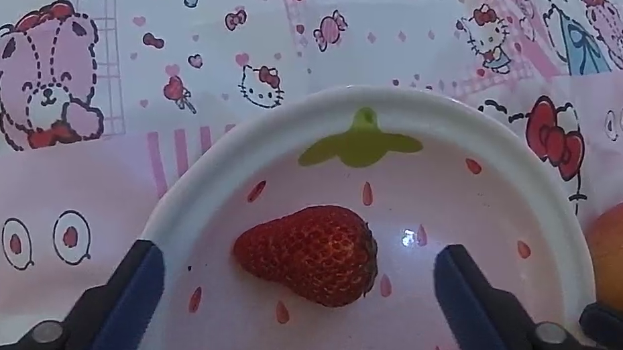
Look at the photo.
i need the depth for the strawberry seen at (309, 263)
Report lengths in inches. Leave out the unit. 5.1
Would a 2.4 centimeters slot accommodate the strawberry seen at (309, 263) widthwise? No
